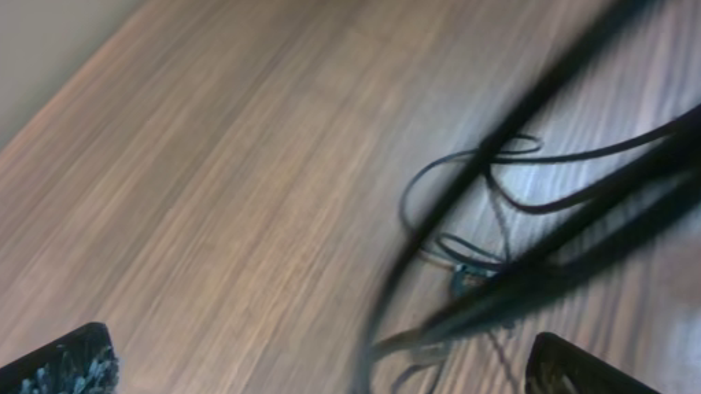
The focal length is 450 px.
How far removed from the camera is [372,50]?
0.518m

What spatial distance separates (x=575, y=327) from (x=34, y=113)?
61.0cm

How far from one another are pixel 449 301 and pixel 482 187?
0.116m

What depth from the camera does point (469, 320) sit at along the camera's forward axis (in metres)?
0.371

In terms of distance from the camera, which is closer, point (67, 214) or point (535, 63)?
point (67, 214)

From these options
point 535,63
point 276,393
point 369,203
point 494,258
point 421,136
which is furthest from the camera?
point 535,63

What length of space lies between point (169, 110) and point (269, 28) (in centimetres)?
16.2

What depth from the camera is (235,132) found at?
0.472m

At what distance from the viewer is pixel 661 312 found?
1.209 ft

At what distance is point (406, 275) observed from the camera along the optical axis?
391 mm

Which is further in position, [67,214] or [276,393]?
[67,214]

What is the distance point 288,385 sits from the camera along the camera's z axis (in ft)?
1.157

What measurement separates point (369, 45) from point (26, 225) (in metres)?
0.416

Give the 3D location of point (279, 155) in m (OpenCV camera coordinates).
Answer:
(-0.074, -0.042, 0.455)

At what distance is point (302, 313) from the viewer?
0.379 metres

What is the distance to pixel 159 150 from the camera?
46.6cm

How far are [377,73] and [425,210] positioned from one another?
0.578 feet

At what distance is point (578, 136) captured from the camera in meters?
0.450

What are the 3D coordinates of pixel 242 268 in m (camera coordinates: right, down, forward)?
(-0.099, 0.065, 0.400)

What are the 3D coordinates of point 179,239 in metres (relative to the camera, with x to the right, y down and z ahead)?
(-0.164, 0.041, 0.416)

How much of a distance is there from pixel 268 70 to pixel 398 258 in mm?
269

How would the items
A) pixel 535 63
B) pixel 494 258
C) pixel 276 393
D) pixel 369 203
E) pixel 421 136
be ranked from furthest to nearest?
1. pixel 535 63
2. pixel 421 136
3. pixel 369 203
4. pixel 494 258
5. pixel 276 393
